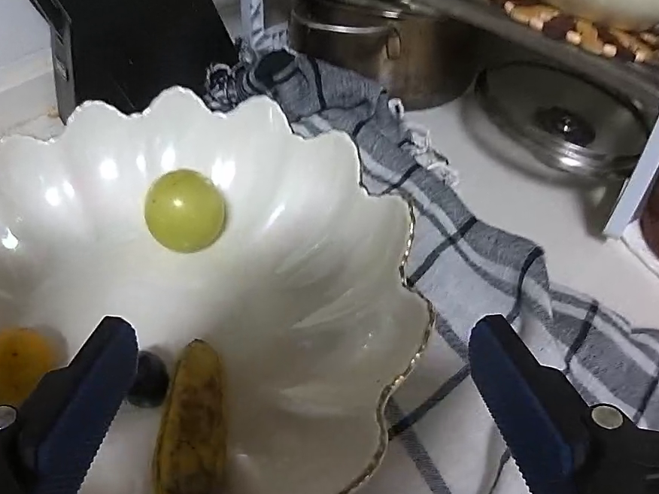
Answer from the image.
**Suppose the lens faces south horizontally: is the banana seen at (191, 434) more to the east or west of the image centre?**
east

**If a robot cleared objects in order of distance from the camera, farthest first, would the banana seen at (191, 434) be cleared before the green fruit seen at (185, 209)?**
no

